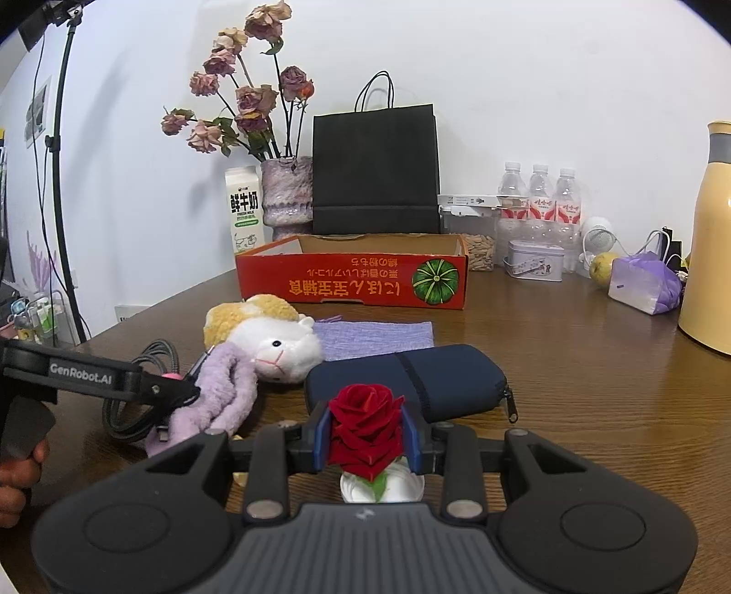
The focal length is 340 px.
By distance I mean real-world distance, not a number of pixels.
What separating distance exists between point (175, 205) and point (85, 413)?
2.773ft

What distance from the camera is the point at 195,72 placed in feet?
1.65

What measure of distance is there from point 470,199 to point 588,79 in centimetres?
44.5

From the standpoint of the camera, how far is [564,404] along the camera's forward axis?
0.22 meters

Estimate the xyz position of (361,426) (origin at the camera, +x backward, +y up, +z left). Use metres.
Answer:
(-0.126, -0.037, 0.002)

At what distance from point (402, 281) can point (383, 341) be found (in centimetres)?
11.5

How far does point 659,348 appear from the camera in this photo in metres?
0.29

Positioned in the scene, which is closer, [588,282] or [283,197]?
[588,282]

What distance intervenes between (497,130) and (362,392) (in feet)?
2.26

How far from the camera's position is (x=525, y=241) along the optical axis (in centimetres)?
59.5

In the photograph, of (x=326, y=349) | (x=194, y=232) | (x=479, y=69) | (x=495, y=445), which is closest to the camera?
(x=495, y=445)

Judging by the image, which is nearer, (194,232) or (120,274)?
(194,232)

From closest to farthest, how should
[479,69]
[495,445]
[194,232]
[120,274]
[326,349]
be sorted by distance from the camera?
[495,445] < [326,349] < [479,69] < [194,232] < [120,274]

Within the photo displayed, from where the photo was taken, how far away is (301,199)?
65.1 centimetres

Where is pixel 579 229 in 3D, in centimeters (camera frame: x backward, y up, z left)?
(-58.1, 20.8, -43.9)

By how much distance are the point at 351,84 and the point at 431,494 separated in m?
0.80

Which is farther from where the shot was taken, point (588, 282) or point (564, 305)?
point (588, 282)

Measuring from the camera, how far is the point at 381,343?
0.33m

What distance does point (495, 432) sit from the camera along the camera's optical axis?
0.666 ft

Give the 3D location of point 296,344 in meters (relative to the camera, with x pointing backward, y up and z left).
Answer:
(-0.246, -0.011, 0.052)

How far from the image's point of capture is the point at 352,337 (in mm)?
342

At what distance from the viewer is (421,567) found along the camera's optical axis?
0.04 meters

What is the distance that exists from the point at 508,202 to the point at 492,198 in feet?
0.10
